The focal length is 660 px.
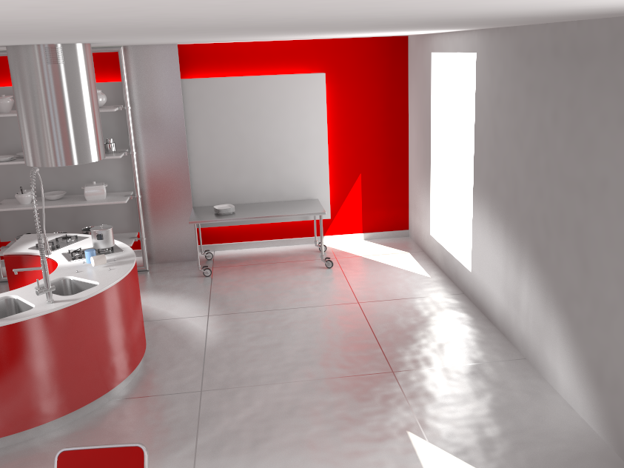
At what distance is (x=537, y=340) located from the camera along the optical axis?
16.6ft

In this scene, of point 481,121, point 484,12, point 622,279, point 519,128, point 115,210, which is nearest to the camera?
point 484,12

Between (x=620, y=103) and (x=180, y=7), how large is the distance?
9.79ft

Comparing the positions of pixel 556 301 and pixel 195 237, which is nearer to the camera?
pixel 556 301

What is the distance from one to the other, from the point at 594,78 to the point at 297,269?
4.43 meters

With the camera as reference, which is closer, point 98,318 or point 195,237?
point 98,318

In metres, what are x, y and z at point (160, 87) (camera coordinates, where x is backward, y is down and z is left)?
(-7.62, -1.69, 1.74)

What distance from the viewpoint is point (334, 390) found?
496 centimetres

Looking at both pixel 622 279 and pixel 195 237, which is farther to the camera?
pixel 195 237

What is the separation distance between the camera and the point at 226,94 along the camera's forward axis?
7.79m

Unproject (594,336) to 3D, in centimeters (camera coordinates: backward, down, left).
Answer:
(-420, 66, -182)

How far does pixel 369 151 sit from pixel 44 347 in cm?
512

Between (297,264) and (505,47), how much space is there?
12.0 feet

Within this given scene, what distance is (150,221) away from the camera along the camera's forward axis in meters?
8.02

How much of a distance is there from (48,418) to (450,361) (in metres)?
3.04

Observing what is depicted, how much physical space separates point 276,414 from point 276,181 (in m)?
3.97

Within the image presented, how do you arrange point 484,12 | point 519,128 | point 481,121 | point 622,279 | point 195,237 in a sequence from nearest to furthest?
point 484,12, point 622,279, point 519,128, point 481,121, point 195,237

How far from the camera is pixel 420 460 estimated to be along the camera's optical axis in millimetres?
4079

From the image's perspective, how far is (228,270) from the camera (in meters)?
7.79

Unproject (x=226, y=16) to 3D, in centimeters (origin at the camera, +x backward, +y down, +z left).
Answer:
(-211, -70, 27)

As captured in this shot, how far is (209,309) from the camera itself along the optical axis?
6.63 metres

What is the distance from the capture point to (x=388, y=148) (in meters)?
8.50

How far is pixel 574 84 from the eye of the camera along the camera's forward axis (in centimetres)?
422
